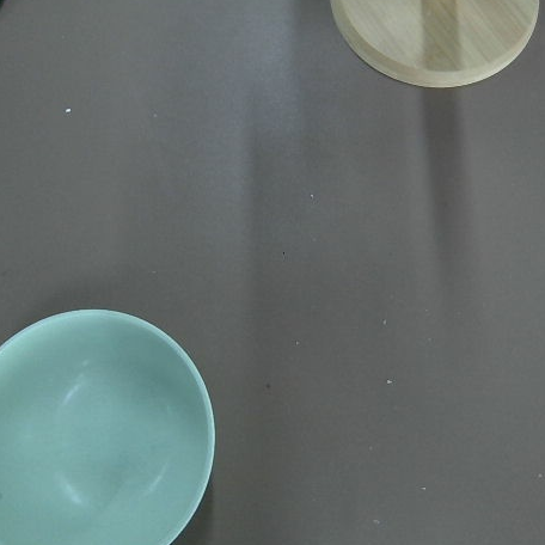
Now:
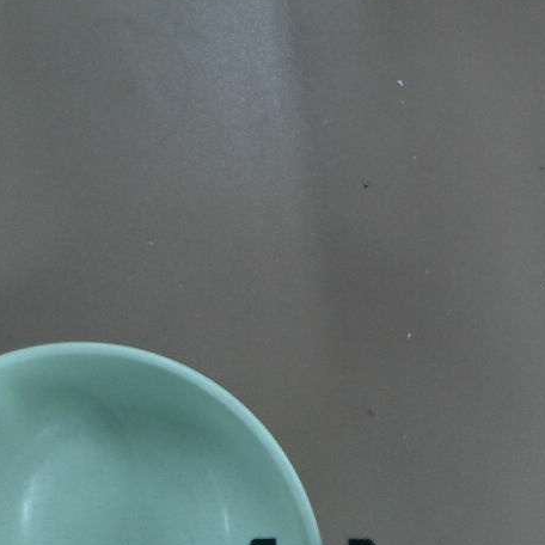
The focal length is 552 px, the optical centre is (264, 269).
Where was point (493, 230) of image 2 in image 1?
[356, 287]
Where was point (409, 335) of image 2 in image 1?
[298, 343]
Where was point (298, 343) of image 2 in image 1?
[231, 340]
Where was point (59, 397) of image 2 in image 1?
[90, 345]
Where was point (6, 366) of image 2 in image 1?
[69, 318]
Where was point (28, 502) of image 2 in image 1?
[61, 410]
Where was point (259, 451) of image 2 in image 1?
[190, 378]
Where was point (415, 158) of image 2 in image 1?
[315, 240]
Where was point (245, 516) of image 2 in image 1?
[183, 429]
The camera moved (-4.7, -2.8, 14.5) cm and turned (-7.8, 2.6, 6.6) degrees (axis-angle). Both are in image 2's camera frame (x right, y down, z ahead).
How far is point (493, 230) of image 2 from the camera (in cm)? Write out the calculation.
Match in image 1: (356, 287)
Lens distortion: small
Without the rotation = (356, 287) rotated by (7.8, -2.6, -6.6) degrees = (328, 203)
Disparity in x = 328 - 493 = -165 px
Pixels from centre = 328 - 264 = 64 px
Depth = (focal length * move right - pixels from centre * move ahead) / disparity = (552 * (-4.7) - 64 * 14.5) / (-165) = (-2594.4 - 928) / (-165) = -3522.4 / (-165) = 21.3 cm
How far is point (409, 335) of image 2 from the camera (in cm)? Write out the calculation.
Match in image 1: (298, 343)
Lens distortion: small
Without the rotation = (298, 343) rotated by (7.8, -2.6, -6.6) degrees = (277, 265)
Disparity in x = 277 - 409 = -132 px
Pixels from centre = 277 - 264 = 13 px
Depth = (focal length * move right - pixels from centre * move ahead) / disparity = (552 * (-4.7) - 13 * 14.5) / (-132) = (-2594.4 - 188.5) / (-132) = -2782.9 / (-132) = 21.1 cm
